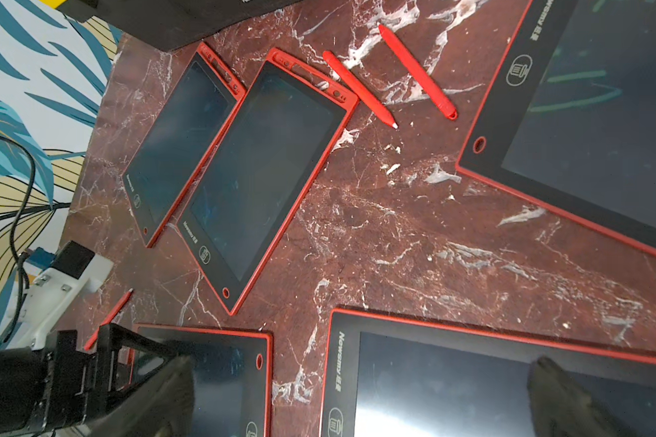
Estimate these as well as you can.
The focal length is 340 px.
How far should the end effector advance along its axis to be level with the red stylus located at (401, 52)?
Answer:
About 23 cm.
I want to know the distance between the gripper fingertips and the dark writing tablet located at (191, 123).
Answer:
The dark writing tablet located at (191, 123) is 41 cm away.
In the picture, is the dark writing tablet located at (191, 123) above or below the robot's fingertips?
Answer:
The dark writing tablet located at (191, 123) appears above the robot's fingertips in the picture.
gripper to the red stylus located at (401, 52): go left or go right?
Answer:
Pretty sure it's right.
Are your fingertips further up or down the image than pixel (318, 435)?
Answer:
The fingertips are further up in the image.
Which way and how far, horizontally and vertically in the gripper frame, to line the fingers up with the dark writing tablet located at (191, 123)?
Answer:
To center the dark writing tablet located at (191, 123) on the tool axis, the gripper moves 21 cm left and 4 cm down.
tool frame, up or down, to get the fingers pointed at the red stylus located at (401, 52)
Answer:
To aim directly at the red stylus located at (401, 52), the end effector must shift, in its own frame, up.
